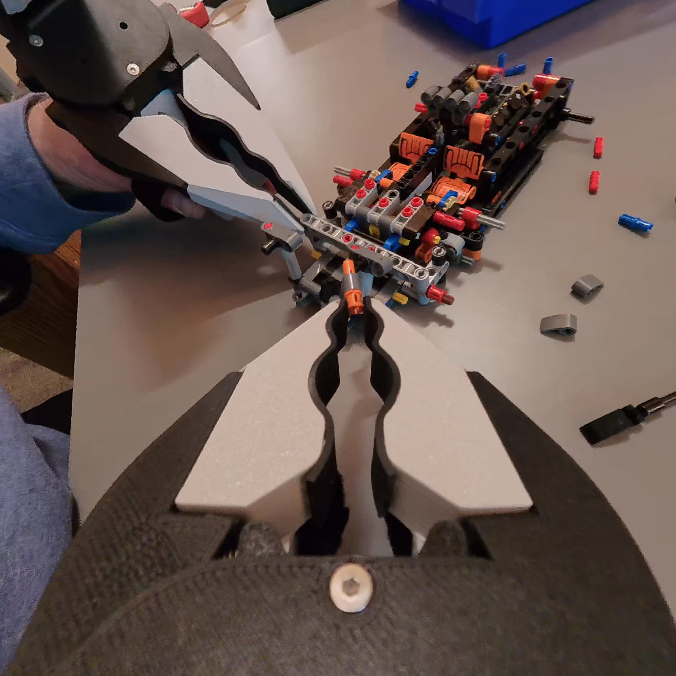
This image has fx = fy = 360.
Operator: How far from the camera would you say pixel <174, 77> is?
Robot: approximately 20.3 centimeters
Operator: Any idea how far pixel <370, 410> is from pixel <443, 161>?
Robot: approximately 15.0 centimeters
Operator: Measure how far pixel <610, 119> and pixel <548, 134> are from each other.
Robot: approximately 3.9 centimeters
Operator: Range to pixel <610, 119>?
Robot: approximately 23.1 centimeters
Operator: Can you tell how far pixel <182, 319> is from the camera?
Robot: approximately 24.4 centimeters
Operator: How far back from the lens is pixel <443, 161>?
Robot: approximately 21.0 centimeters
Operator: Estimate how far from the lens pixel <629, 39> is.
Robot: approximately 26.7 centimeters
